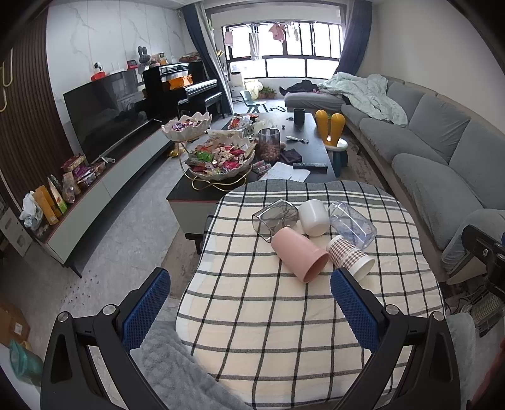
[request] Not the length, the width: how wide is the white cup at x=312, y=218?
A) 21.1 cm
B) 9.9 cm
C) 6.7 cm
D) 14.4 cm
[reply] C)
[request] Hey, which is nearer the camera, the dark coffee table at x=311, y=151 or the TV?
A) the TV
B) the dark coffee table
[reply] B)
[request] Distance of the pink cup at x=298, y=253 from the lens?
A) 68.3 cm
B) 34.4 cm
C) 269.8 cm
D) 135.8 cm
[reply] B)
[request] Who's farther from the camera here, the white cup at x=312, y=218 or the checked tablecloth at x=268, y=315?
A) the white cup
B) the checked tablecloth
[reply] A)
